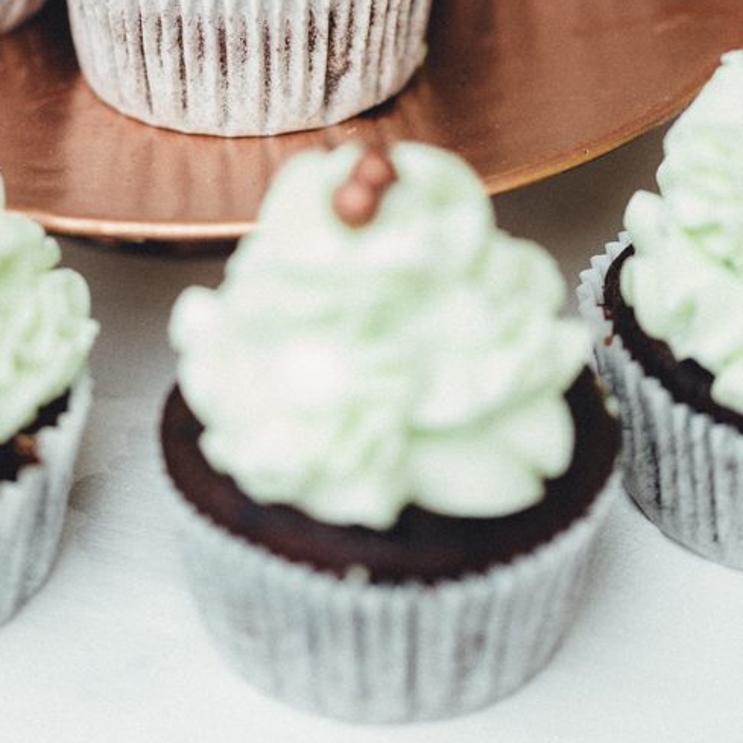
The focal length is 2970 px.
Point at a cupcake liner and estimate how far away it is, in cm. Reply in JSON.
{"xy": [385, 625], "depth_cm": 45.3}
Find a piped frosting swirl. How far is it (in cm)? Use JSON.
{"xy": [383, 348], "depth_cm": 44.1}
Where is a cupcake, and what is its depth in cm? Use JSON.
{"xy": [385, 444], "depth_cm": 44.1}
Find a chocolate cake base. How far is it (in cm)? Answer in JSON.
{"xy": [417, 524], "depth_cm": 45.0}
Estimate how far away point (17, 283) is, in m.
0.476
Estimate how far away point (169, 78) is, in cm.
57.0
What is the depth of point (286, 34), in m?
0.561
